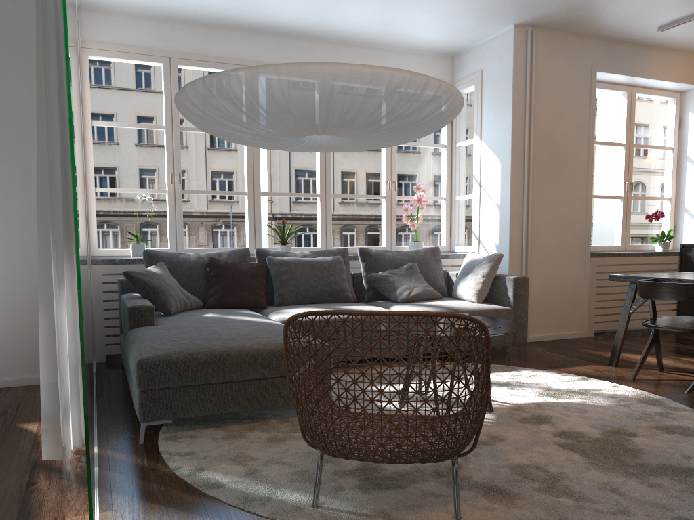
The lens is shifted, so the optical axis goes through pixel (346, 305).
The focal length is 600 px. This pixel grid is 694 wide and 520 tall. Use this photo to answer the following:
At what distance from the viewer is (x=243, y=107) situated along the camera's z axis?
8.59 feet

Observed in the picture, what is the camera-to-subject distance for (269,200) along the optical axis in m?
55.4

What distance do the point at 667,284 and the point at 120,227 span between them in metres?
59.4

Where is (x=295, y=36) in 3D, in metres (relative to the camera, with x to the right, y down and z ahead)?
(-0.47, -2.42, 5.39)

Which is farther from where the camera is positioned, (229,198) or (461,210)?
(229,198)

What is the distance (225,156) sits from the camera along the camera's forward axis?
57306mm

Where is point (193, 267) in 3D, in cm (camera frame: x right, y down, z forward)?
(-117, -29, 457)

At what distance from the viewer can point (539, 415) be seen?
3167 mm

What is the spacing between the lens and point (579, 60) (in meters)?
5.47

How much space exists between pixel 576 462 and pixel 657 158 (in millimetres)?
51651

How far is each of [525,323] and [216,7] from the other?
352 centimetres

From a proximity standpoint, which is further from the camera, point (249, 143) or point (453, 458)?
point (249, 143)

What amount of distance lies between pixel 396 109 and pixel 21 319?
9.27 feet

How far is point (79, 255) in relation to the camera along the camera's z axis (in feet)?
4.61

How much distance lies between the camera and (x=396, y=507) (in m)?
2.07

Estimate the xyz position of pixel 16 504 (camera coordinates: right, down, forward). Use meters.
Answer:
(-1.18, 0.71, 2.14)

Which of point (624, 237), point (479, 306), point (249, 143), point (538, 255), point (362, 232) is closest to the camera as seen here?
point (249, 143)

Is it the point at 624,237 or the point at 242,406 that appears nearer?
the point at 242,406

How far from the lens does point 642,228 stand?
154ft

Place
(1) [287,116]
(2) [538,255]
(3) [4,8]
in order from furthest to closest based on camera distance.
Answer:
1. (2) [538,255]
2. (3) [4,8]
3. (1) [287,116]

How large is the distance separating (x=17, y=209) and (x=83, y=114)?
94 cm

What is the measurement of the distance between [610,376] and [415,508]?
2.58 m

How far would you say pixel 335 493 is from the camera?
219 cm
